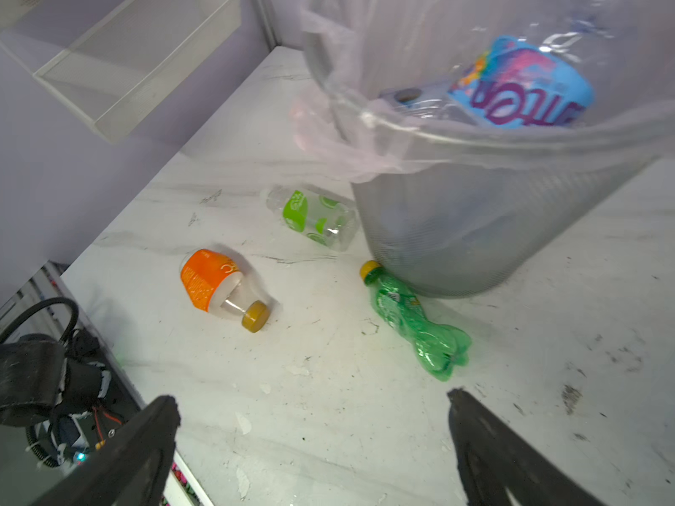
Question: Which side of the image centre has room free of the all-green bottle @ (441, 343), left or right?
Answer: left

Question: Suppose the frame gets spun around a half turn. Would the all-green bottle @ (441, 343) then be to the left or right of the green label @ (295, 213)?
Answer: left

